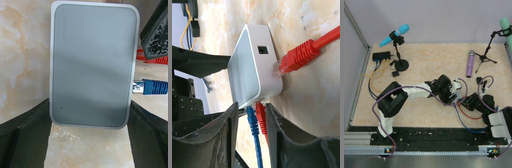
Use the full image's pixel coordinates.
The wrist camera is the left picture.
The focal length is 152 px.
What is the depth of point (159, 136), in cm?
7.5
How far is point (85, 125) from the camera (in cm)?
13.4
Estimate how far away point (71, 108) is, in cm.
13.1
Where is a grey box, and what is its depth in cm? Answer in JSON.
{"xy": [91, 66], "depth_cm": 12.4}
